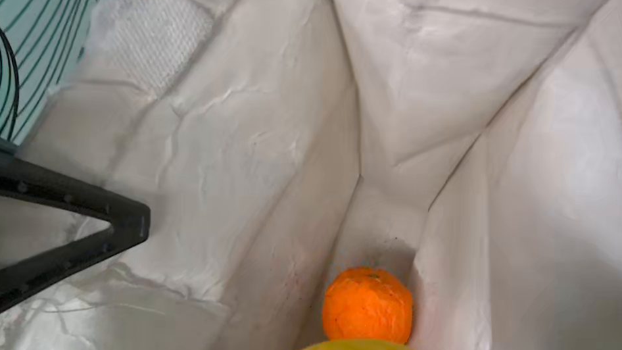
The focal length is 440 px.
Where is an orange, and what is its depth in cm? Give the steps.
Location: (369, 304)
Endpoints: (324, 302), (412, 307)
Apparent size = √((412 − 324)² + (307 − 302)²) = 88 px
Actual size ≈ 6.5 cm
Depth = focal length × actual size ÷ apparent size = 440 × 6.5 ÷ 88 = 32.5 cm
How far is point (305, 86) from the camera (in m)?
0.234
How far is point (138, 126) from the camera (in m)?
0.181
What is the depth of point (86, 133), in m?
0.168
